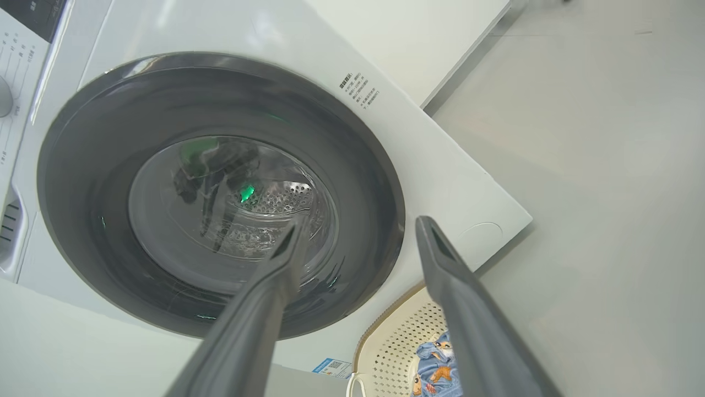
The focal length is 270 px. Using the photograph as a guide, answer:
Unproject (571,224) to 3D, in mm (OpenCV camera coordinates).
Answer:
(382, 48, 461)

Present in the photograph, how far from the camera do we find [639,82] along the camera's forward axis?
0.480 metres

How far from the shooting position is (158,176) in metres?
0.330

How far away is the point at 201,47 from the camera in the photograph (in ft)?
0.900

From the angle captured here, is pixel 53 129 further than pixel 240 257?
No

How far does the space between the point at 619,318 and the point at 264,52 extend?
56.1 cm

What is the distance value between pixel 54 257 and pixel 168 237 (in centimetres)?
18.2

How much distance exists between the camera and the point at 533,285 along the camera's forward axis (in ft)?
1.511

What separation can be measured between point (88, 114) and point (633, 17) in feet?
3.179

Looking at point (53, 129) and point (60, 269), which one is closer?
point (53, 129)

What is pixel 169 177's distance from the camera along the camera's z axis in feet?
1.114

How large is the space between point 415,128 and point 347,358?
0.509m

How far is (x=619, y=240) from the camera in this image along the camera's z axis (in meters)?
0.395

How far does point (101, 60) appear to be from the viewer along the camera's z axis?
26.3 cm

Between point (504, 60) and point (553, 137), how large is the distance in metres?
0.398

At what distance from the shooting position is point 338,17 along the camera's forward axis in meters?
0.799

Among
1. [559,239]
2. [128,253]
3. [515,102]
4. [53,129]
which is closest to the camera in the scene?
[53,129]

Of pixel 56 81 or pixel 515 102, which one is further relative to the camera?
pixel 515 102

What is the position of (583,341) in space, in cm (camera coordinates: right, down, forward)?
(33.0, 20.5, 37.1)

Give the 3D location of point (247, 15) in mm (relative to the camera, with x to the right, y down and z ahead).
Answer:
(-103, -182, 270)

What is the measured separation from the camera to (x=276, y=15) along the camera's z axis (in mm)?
275

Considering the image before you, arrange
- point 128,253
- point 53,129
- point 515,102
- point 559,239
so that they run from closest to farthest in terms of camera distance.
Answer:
point 53,129 < point 128,253 < point 559,239 < point 515,102

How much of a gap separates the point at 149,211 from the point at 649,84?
83.6 centimetres
